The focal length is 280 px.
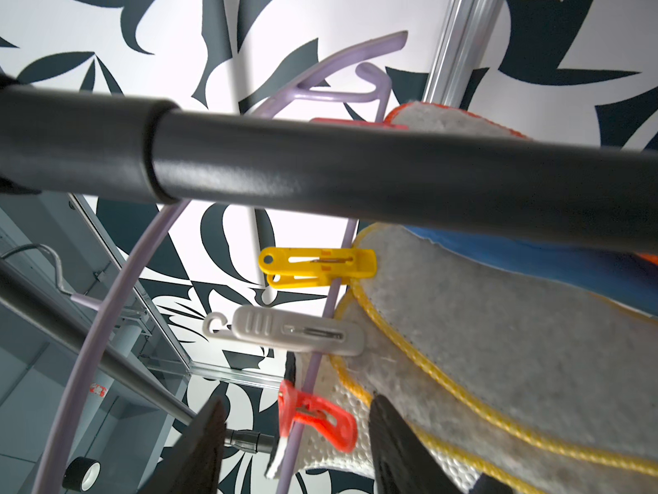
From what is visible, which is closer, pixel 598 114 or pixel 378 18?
pixel 378 18

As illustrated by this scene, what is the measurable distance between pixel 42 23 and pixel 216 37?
0.198 meters

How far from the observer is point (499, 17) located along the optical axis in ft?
0.885

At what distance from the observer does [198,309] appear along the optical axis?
65.8 cm

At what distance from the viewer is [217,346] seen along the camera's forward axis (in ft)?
2.630

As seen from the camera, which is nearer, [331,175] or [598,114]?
[331,175]

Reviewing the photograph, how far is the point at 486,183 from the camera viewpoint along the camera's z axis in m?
0.065

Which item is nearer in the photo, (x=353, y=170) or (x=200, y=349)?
(x=353, y=170)

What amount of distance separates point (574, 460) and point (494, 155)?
0.127 meters

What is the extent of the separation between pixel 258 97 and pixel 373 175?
0.309 metres

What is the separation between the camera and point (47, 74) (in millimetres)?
310

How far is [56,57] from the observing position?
0.977ft

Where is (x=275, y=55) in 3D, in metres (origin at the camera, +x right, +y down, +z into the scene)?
(-0.057, -0.188, 0.290)

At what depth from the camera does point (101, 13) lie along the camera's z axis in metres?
0.270

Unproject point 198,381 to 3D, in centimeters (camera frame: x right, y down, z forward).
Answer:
(-44.5, 42.5, 90.9)

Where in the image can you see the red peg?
(319, 422)

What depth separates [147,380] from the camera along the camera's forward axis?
11.14 inches

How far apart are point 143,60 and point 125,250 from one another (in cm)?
36.8
